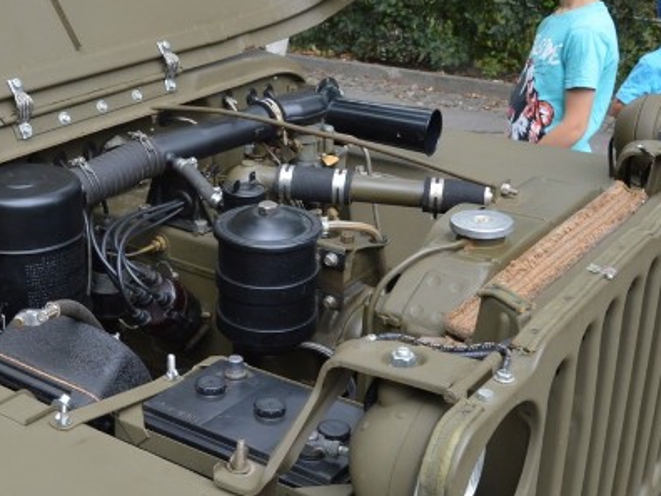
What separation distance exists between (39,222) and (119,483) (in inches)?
28.3

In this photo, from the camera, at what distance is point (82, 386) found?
181 cm

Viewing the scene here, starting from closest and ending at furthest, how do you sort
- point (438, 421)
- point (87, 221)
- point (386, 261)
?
point (438, 421) < point (87, 221) < point (386, 261)

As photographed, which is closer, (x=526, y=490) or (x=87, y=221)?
(x=526, y=490)

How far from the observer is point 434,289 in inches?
78.7

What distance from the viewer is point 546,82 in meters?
3.60

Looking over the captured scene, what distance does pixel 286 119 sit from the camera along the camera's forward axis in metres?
2.83

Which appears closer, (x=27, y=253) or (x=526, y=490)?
(x=526, y=490)

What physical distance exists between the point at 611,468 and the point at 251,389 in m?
0.65

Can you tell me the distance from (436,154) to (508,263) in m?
0.81

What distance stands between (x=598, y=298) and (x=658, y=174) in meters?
0.82

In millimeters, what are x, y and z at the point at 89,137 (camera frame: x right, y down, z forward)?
(-541, -247, 2458)

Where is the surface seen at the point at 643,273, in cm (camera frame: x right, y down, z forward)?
(49, 4, 183)

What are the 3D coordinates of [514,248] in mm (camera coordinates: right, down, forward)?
(348, -1, 2163)

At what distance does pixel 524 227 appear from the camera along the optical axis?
2.33 metres

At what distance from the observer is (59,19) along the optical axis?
2.44 metres

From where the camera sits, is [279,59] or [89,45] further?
[279,59]

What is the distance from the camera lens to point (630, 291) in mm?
1843

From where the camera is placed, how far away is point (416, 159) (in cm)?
277

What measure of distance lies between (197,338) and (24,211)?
1.93 ft

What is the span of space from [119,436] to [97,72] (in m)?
1.02

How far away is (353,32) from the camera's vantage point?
8940 millimetres

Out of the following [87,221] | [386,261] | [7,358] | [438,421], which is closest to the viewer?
[438,421]
